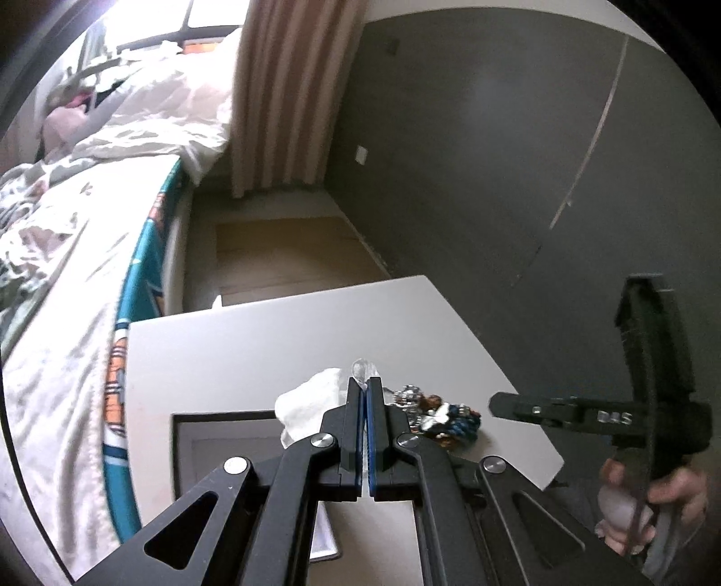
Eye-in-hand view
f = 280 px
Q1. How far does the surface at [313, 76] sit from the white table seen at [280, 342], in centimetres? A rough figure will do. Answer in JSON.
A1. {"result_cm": 147}

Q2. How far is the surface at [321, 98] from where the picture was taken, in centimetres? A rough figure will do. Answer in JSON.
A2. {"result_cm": 116}

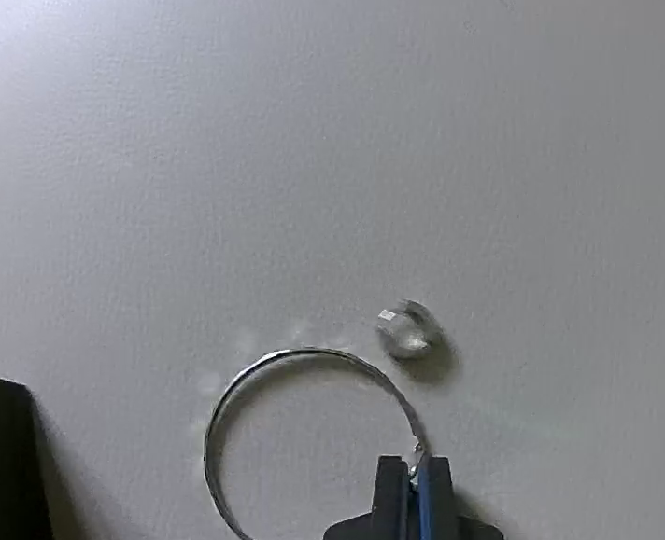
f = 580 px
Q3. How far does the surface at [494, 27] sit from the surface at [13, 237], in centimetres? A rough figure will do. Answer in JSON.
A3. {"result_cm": 15}

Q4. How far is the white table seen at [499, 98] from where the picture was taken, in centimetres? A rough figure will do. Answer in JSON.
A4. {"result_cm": 14}

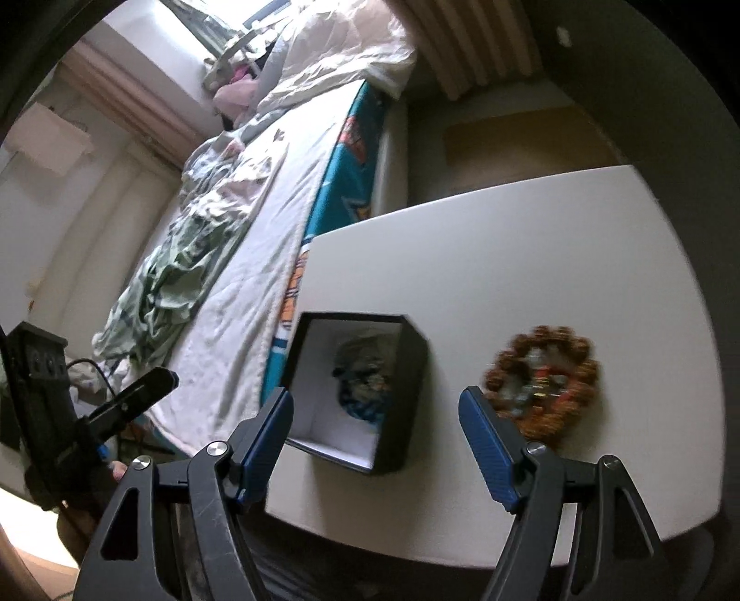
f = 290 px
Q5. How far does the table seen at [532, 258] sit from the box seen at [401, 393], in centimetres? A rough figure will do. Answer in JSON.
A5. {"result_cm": 16}

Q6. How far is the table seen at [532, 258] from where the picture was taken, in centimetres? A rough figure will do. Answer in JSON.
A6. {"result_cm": 22}

